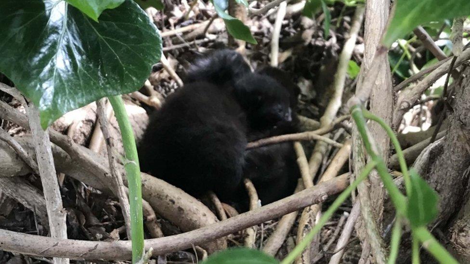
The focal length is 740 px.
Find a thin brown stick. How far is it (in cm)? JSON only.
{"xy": [113, 165], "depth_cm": 73.5}
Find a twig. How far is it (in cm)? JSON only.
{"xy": [337, 87], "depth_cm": 119.0}
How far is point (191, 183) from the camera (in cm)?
94.9
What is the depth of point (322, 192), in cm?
78.9
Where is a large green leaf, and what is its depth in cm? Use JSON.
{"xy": [241, 257], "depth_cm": 44.3}
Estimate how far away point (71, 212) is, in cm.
83.3
